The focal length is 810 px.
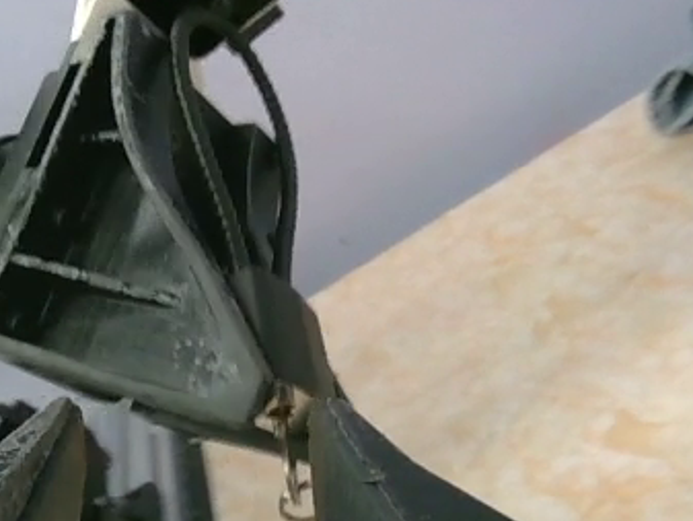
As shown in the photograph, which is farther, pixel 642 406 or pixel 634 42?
pixel 634 42

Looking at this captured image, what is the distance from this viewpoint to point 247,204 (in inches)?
9.40

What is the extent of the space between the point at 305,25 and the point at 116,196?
0.532 meters

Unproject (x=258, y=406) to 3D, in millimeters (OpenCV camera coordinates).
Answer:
(-18, 30, 164)

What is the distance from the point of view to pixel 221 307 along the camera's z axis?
176 millimetres

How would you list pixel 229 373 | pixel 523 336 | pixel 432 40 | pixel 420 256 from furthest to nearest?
pixel 432 40 → pixel 420 256 → pixel 523 336 → pixel 229 373

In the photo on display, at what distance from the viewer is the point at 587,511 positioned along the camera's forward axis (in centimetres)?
41.1

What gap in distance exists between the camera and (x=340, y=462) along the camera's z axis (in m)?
0.113

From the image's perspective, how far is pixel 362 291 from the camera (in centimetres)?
69.0

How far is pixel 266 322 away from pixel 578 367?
1.167 feet

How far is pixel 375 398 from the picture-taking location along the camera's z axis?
0.563 meters

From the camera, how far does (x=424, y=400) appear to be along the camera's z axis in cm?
53.7

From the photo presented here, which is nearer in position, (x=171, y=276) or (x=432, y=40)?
(x=171, y=276)

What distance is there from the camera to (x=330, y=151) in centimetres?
75.3

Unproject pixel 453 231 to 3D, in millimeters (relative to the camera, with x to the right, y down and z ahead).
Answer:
(87, -23, 698)

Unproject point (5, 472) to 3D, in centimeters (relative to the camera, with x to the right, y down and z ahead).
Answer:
(-4.3, 2.7, 9.6)

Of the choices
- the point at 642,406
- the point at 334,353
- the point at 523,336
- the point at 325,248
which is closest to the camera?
the point at 642,406

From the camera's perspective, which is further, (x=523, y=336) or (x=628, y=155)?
(x=628, y=155)

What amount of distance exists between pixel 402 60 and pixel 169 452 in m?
0.395

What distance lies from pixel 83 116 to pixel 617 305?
399 mm

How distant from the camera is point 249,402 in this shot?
0.538 feet

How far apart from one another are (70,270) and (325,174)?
575mm

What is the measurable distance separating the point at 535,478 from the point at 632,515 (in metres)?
0.057
